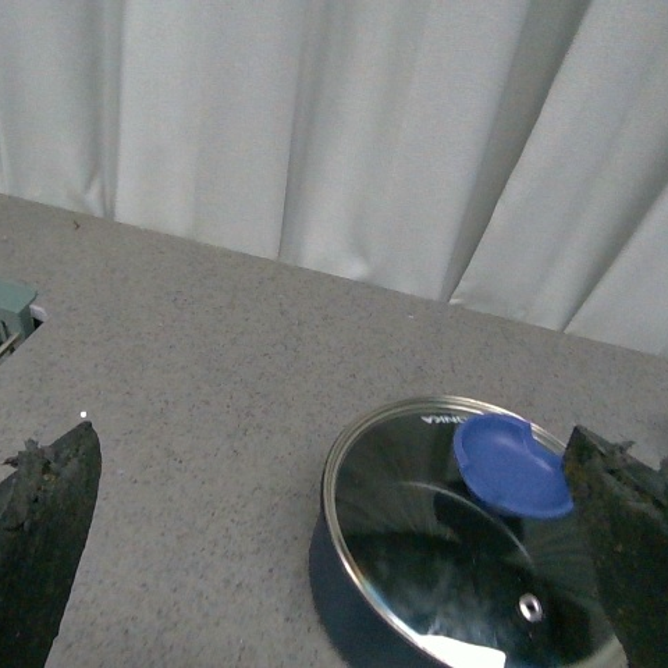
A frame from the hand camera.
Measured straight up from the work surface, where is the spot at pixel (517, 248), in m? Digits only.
0.087
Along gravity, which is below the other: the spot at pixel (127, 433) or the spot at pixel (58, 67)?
spot at pixel (127, 433)
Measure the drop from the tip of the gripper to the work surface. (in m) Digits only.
0.254
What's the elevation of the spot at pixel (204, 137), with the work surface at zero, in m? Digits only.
0.128
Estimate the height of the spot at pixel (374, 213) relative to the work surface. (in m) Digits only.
0.086
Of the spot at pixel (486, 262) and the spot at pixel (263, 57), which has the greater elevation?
spot at pixel (263, 57)
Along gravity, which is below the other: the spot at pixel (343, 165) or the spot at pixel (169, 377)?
spot at pixel (169, 377)
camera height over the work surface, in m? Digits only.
0.331
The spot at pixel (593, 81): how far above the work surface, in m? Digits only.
0.245
